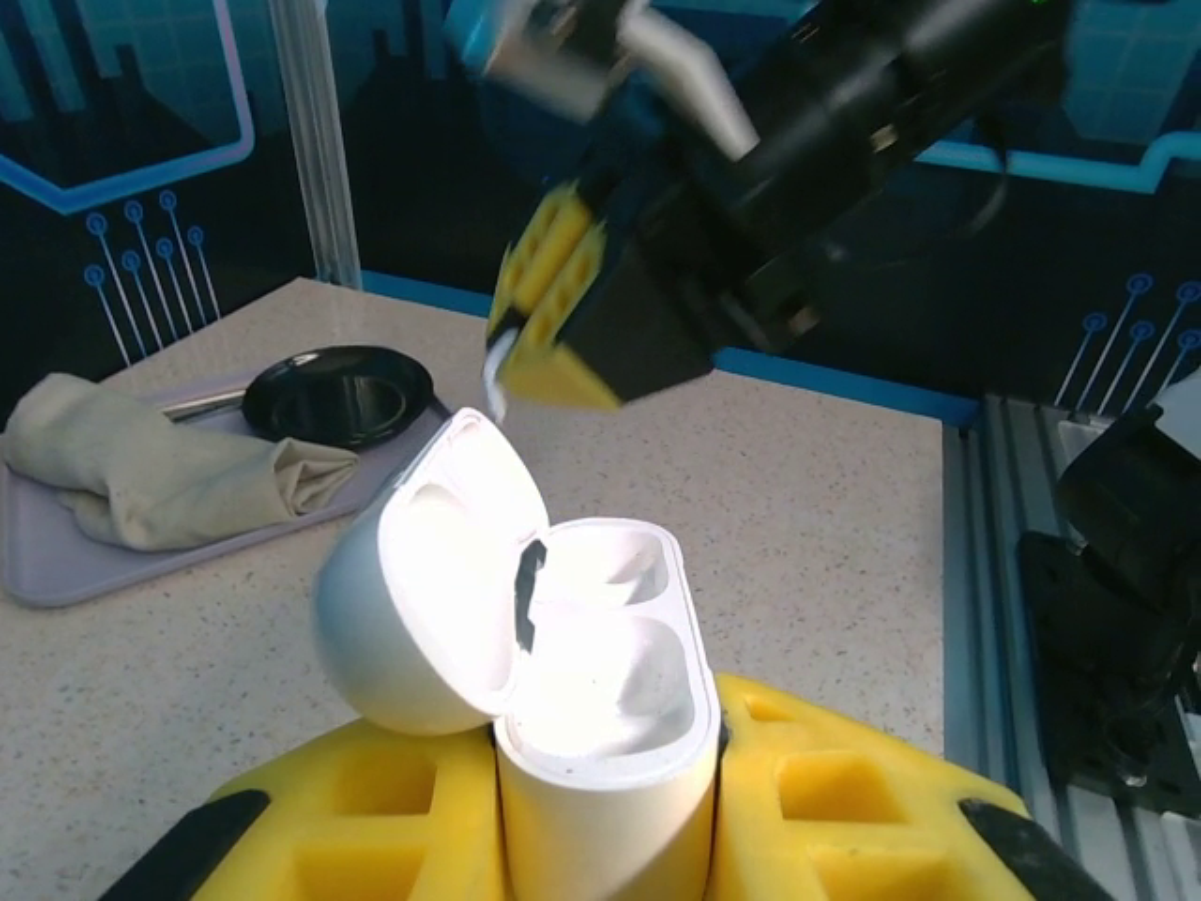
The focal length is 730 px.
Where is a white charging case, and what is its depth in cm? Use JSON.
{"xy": [586, 667], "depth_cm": 7.3}
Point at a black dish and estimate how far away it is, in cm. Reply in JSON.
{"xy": [351, 398], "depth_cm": 61.6}
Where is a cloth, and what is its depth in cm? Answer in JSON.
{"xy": [152, 483], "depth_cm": 48.4}
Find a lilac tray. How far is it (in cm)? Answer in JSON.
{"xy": [57, 567], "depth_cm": 45.2}
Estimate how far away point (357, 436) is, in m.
0.562
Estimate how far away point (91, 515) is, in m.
0.472
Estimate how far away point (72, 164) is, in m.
0.578
